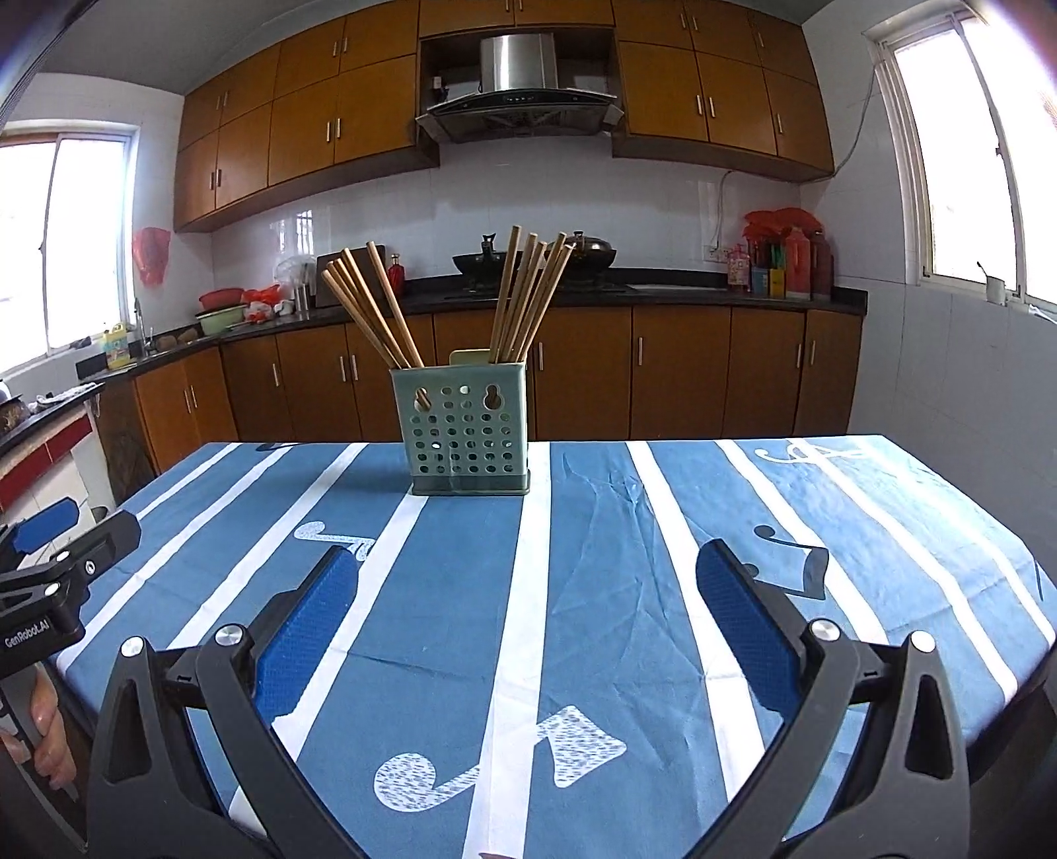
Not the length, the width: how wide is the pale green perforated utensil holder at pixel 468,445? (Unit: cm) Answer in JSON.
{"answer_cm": 12.9}

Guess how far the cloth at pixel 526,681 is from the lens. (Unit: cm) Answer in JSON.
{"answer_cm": 21.8}

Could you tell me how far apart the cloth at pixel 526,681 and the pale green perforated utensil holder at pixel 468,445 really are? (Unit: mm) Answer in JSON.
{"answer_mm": 250}

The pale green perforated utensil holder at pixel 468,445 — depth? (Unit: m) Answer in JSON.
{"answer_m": 0.416}

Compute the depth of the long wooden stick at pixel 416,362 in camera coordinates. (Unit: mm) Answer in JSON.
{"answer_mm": 379}

